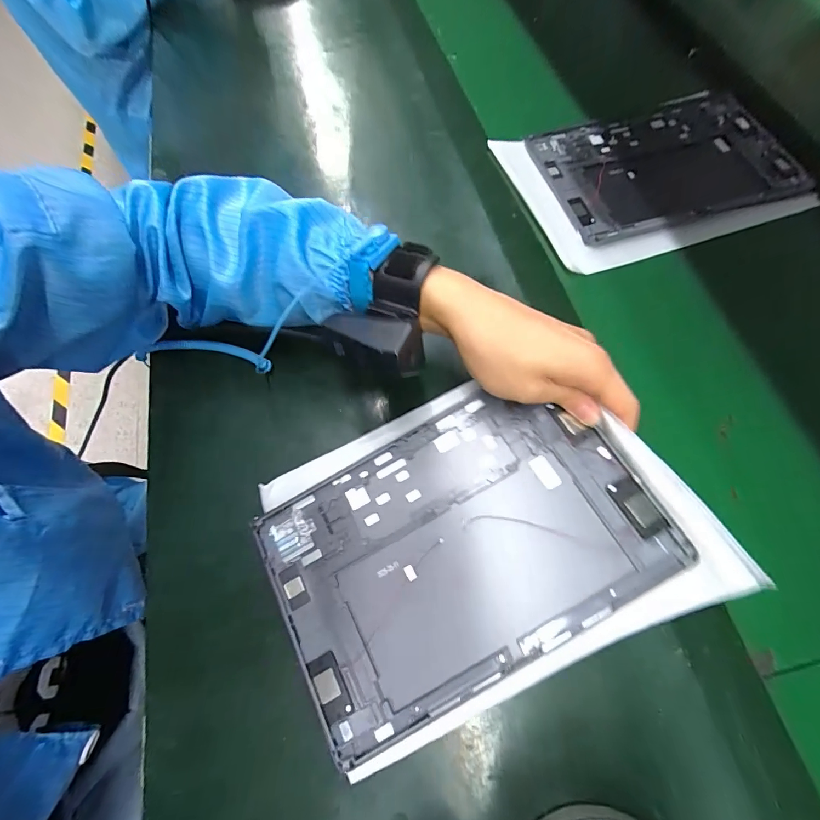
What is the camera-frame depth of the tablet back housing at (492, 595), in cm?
27.6
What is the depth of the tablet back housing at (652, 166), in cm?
43.8
